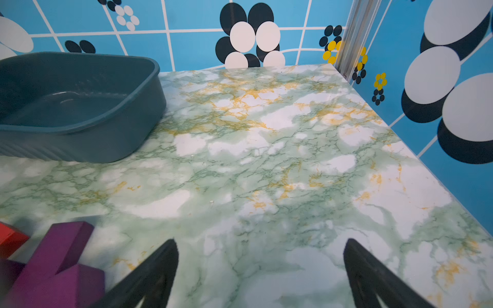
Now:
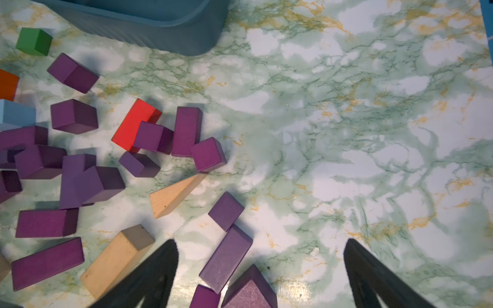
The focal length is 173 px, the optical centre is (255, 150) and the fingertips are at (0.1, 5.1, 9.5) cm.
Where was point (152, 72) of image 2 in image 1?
[45, 186]
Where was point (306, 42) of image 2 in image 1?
[234, 139]
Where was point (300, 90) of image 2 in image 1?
[227, 183]
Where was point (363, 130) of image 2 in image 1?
[305, 218]
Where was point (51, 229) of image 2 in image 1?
out of view
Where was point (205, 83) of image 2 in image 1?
[112, 190]
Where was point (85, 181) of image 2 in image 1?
out of view
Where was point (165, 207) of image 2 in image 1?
out of view
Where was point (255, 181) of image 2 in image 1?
out of view
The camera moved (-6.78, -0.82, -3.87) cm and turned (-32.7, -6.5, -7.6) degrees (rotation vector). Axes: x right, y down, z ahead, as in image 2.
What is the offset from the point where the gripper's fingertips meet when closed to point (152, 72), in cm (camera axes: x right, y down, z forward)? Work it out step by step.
Match in image 1: (45, 186)
Lens distortion: small
Corrected for the turn = (45, 186) rotated by (32.7, 6.5, 7.6) degrees = (76, 59)
Parallax in x = 76 - 152 = -76 px
Pixels from centre = 76 - 255 = -179 px
Depth = (focal length × move right - pixels from centre × move ahead) / parallax = (173 × (-6.78) - (-179) × (-3.87)) / (-76) = (-1172.94 - 692.73) / (-76) = -1865.67 / (-76) = 24.5 cm
Right of the camera ≈ -14.8 cm
Down from the camera ≈ -10.4 cm
Offset = (right, down, depth) - fingertips = (-14.8, -10.4, 24.5) - (0.1, 5.1, 9.5) = (-14.9, -15.5, 15.0) cm
Between the fingers? no
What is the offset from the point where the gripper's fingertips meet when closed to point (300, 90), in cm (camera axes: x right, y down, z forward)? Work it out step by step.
Match in image 1: (227, 183)
Lens distortion: small
Corrected for the turn = (227, 183) rotated by (32.7, 6.5, 7.6) degrees = (249, 78)
Parallax in x = 249 - 300 = -51 px
Pixels from centre = 249 - 255 = -6 px
Depth = (focal length × move right - pixels from centre × move ahead) / parallax = (173 × (-6.78) - (-6) × (-3.87)) / (-51) = (-1172.94 - 23.22) / (-51) = -1196.16 / (-51) = 23.5 cm
Right of the camera ≈ 6.1 cm
Down from the camera ≈ -7.6 cm
Offset = (right, down, depth) - fingertips = (6.1, -7.6, 23.5) - (0.1, 5.1, 9.5) = (6.0, -12.7, 14.0) cm
Between the fingers? no
